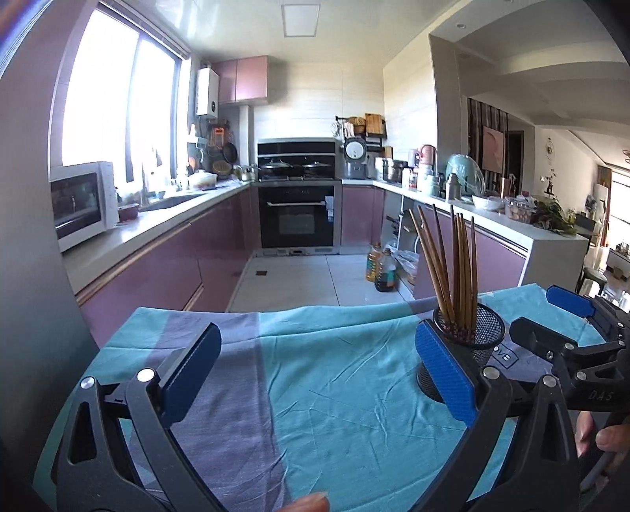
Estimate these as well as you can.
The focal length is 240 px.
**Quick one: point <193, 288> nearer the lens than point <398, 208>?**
yes

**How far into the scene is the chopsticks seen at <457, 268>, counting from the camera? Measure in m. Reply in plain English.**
The camera sees the chopsticks seen at <457, 268> at a depth of 0.27 m.

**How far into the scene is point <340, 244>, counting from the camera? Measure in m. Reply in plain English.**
The range from the camera to point <340, 244> is 2.55 m.

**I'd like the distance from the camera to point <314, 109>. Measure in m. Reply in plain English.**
From the viewpoint of this photo, point <314, 109> is 2.48 m away.

